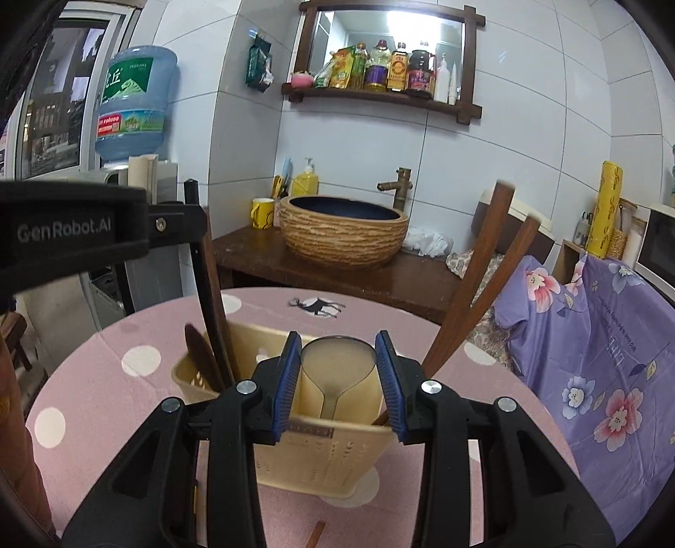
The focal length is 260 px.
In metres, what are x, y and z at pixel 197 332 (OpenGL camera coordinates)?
(-0.088, -0.037, -0.142)

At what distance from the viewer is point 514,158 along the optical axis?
752 mm

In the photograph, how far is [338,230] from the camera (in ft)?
1.974

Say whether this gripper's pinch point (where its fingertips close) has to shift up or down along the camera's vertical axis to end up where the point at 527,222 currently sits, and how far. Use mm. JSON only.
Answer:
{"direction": "up", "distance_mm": 58}

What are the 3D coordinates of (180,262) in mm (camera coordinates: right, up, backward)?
(-591, 39, -845)

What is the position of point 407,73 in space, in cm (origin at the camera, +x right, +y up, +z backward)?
(23.7, 68.9, -67.6)

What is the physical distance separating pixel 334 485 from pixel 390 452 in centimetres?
9.4

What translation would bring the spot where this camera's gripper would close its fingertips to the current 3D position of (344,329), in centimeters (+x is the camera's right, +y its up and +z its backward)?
(1.0, -6.3, -32.4)

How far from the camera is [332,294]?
0.563 m

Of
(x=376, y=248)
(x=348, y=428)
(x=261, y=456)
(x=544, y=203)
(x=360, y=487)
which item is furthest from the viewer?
(x=544, y=203)

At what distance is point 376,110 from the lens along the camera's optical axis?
840 mm

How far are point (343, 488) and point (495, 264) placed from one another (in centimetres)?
73.7

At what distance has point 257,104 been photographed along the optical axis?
0.768 metres

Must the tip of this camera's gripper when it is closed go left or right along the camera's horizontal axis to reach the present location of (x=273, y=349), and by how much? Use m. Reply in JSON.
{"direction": "left", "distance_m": 0.050}

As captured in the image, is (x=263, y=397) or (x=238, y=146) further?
(x=238, y=146)

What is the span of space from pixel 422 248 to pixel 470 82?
0.675 m

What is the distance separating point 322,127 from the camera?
3.010ft

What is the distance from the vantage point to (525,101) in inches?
25.18

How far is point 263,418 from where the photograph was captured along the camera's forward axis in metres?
0.067

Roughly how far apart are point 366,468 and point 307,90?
1065 mm

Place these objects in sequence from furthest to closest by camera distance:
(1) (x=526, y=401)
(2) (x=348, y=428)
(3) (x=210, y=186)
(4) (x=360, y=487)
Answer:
(3) (x=210, y=186), (1) (x=526, y=401), (4) (x=360, y=487), (2) (x=348, y=428)

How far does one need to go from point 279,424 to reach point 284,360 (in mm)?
31

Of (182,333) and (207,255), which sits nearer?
(207,255)

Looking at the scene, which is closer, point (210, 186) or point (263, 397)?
point (263, 397)

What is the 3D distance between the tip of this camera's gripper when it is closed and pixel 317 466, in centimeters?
10.6

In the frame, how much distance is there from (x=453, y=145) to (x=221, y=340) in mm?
976

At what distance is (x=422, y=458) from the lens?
229mm
